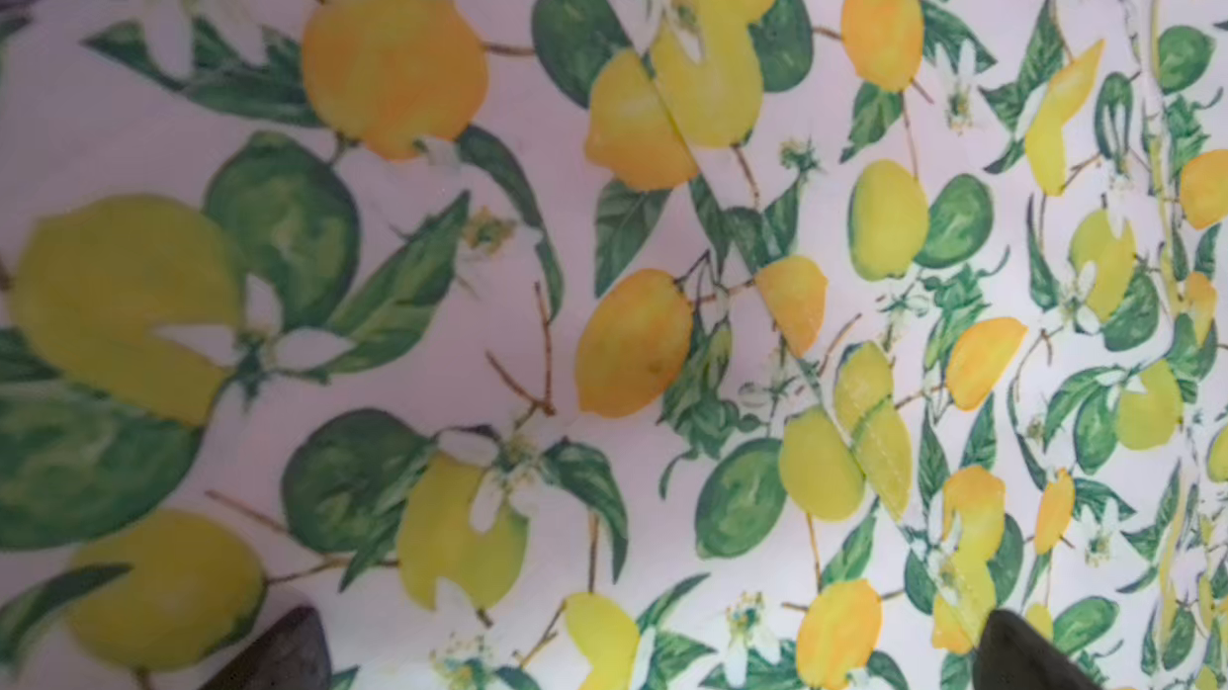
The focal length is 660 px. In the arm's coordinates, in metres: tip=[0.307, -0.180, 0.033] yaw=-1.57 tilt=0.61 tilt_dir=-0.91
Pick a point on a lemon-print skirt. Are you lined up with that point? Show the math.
Lemon-print skirt: pixel (684, 242)
Spot straight below the gripper: (576, 558)
Error right in the picture ≈ 0.021 m
Error up in the picture ≈ 0.051 m
Picture right, in the arm's axes = (cos(yaw), sin(yaw)) = (cos(-1.57), sin(-1.57)) = (0.001, -1.000)
Picture up, in the arm's axes = (-sin(yaw), cos(yaw)) = (1.000, 0.001)
Move = error right × picture right + error up × picture up = 0.021 × (0.001, -1.000) + 0.051 × (1.000, 0.001) = (0.051, -0.021) m
New position = tip + move = (0.307, -0.180) + (0.051, -0.021) = (0.358, -0.201) m
Length of the move = √(0.051² + (-0.021)²) = 0.055 m
Lined up (within 0.02 m)? 0.055 ≥ 0.02, so no
